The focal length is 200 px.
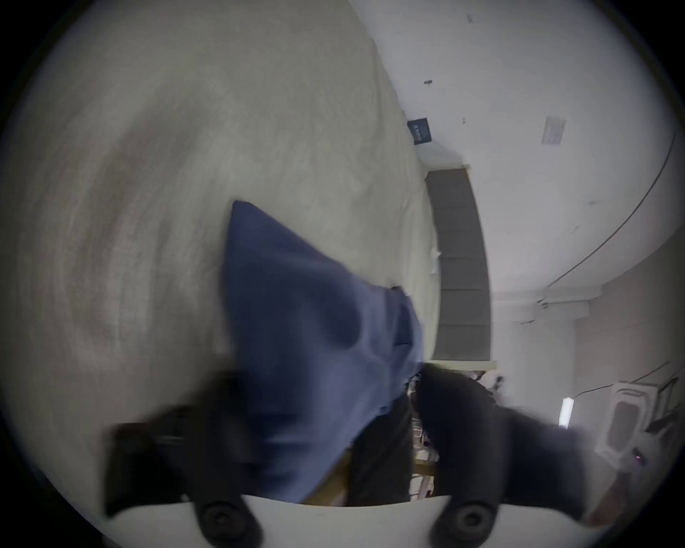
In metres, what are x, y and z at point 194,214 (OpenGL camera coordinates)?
(-0.073, 0.030, -0.080)

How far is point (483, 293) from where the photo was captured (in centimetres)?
77.2

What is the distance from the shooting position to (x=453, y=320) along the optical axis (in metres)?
0.796

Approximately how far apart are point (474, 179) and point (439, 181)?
0.496m

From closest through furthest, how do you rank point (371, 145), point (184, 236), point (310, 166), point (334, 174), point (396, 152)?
point (184, 236) < point (310, 166) < point (334, 174) < point (371, 145) < point (396, 152)

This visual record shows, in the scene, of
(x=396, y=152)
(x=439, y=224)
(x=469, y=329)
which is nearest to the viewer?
(x=396, y=152)

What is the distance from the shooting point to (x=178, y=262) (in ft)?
0.247

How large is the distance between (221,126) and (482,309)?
990 millimetres

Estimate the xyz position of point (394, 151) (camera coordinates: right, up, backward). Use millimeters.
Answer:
(142, 343, -485)

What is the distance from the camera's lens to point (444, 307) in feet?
2.727

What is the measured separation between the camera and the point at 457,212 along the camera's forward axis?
3.061 ft

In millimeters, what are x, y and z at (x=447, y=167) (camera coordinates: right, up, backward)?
(651, 666, -1039)

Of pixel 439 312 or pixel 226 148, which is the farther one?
pixel 439 312

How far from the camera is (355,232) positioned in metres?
0.246

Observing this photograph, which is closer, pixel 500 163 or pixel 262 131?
pixel 262 131

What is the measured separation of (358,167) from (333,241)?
0.444 feet

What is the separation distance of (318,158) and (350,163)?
0.253 ft

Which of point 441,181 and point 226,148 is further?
point 441,181

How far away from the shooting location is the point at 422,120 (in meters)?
0.874

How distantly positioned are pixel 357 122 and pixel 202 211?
28.9 cm

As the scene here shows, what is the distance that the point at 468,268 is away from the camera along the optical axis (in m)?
0.836

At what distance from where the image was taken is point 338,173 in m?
0.208
